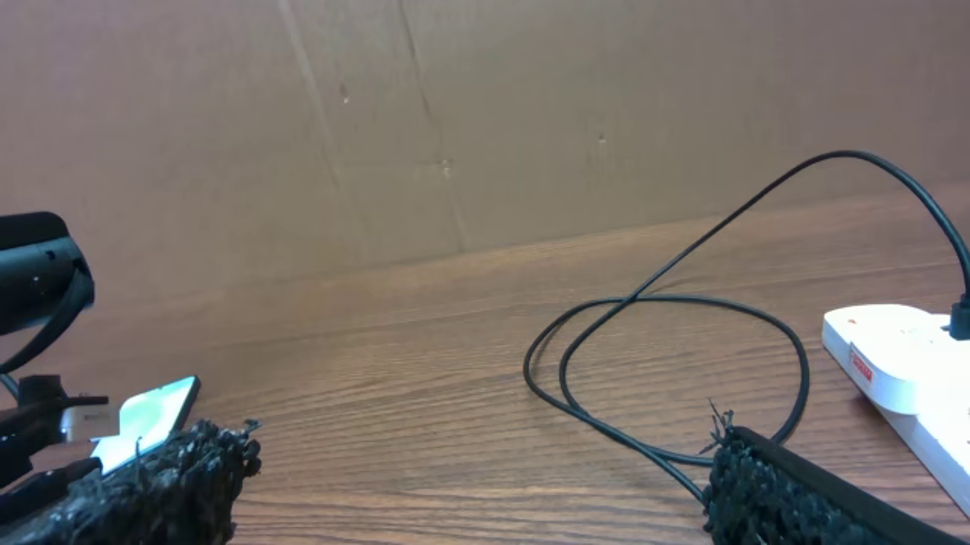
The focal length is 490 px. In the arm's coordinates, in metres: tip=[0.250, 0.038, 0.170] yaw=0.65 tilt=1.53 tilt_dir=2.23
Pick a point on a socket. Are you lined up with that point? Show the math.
Socket: at (894, 356)
Going straight down, the gripper lands: below the image
Offset right in the image ≈ 0.198 m
Offset up in the image ≈ 0.147 m
Image right, in the arm's axes = (cos(yaw), sin(yaw)) = (cos(0.65), sin(0.65)) = (0.796, 0.605)
Image up, in the arm's axes = (-sin(yaw), cos(yaw)) = (-0.605, 0.796)
Move = offset right · image right + offset up · image up = 0.198 · (0.796, 0.605) + 0.147 · (-0.605, 0.796) = (0.069, 0.237) m
New position = tip + move = (0.250, 0.038) + (0.069, 0.237) = (0.319, 0.275) m
Distance to move = √(0.069² + 0.237²) = 0.247 m
Lined up (within 0.02 m)? 0.247 ≥ 0.02, so no
